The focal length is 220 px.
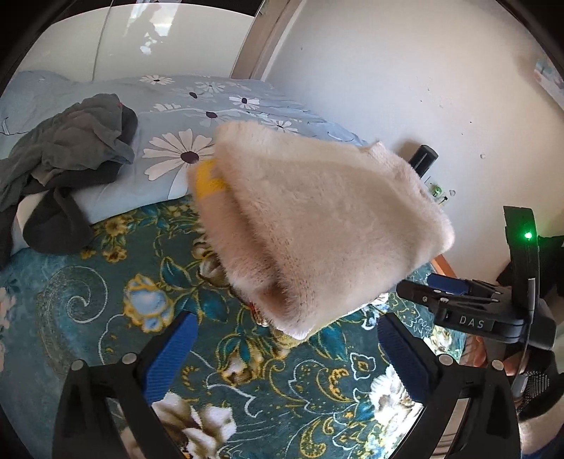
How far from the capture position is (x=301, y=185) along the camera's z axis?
175 mm

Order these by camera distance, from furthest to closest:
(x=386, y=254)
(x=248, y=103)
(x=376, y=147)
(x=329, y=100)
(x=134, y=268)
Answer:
(x=329, y=100), (x=248, y=103), (x=376, y=147), (x=134, y=268), (x=386, y=254)

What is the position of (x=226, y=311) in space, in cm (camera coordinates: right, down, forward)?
(-8.4, 9.2, 28.9)

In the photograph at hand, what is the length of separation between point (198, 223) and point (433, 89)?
189.1 cm

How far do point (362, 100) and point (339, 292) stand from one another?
2.117m

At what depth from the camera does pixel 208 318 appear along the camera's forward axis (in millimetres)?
273

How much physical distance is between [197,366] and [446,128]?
6.256 ft

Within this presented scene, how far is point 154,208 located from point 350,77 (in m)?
2.181

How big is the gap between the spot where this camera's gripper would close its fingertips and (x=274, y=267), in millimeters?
23

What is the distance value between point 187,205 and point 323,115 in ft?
7.036

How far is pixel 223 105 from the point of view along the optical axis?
2.202 ft

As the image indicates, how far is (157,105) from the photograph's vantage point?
0.517 m

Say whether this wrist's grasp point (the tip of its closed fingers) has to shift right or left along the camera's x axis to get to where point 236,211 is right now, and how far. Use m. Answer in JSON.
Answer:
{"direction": "left", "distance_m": 0.036}

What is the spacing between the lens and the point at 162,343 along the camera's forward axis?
7.5 centimetres

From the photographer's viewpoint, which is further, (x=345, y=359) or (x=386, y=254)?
(x=345, y=359)

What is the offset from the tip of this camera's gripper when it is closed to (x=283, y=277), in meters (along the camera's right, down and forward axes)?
(-0.001, -0.017, -0.006)

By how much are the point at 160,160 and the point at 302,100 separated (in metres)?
2.385

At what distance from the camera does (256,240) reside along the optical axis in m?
0.142

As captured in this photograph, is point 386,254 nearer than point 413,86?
Yes

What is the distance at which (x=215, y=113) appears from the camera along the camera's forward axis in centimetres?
55.5

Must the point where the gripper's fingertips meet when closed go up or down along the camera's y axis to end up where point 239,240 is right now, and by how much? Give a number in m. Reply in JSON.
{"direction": "up", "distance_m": 0.038}

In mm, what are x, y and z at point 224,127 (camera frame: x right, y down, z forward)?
(-66, -127, 201)

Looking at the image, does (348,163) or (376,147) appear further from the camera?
(376,147)

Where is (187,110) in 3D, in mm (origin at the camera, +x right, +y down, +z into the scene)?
(-296, -407, 503)

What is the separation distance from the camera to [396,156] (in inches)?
12.72

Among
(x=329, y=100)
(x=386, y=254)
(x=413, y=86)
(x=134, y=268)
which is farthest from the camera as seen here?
(x=329, y=100)

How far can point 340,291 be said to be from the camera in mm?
133
